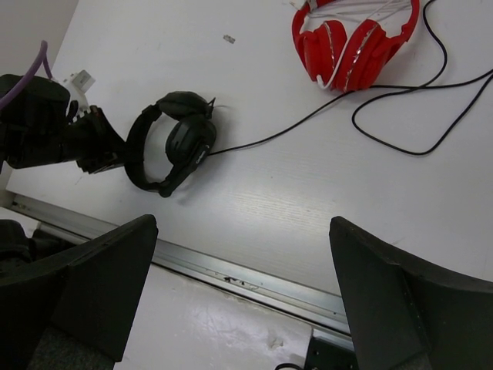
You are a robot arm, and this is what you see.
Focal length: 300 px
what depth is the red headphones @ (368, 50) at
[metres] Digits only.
0.37
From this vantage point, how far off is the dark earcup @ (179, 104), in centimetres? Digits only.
48
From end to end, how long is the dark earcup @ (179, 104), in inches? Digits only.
3
